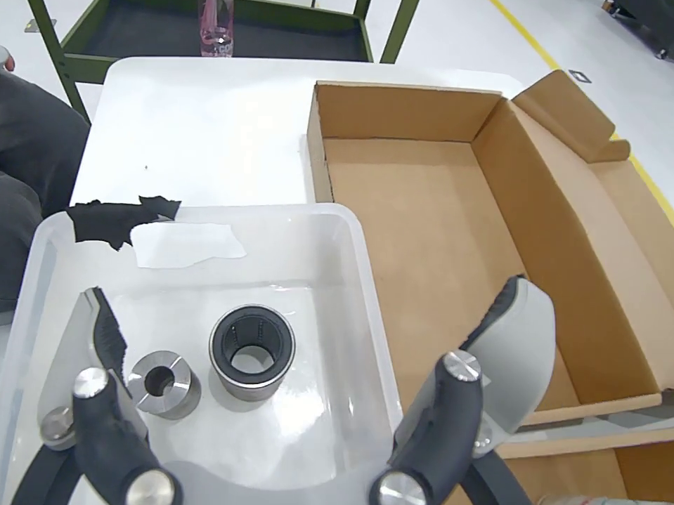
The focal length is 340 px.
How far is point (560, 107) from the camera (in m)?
0.371
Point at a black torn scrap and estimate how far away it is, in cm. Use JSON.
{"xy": [98, 222], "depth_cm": 20.7}
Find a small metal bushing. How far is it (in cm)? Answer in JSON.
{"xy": [261, 330], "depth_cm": 22.7}
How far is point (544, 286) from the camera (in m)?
0.307
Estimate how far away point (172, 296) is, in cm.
28.8
